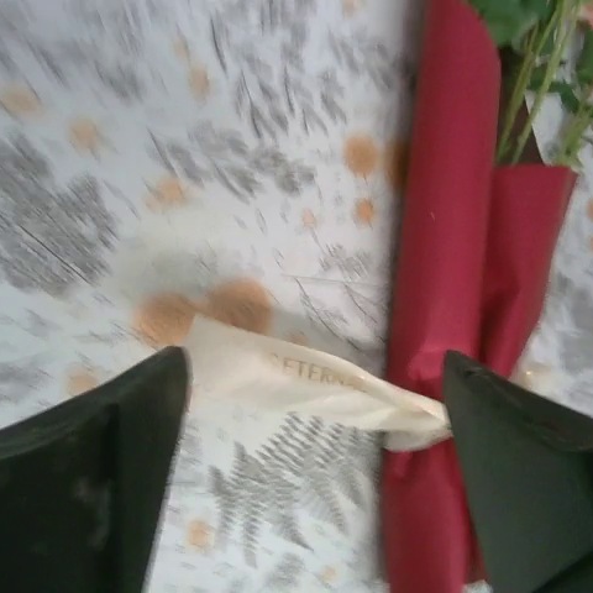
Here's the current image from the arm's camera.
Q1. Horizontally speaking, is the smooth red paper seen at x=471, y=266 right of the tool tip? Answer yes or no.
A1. Yes.

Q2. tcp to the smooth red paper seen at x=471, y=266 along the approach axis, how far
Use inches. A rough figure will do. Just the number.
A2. 6

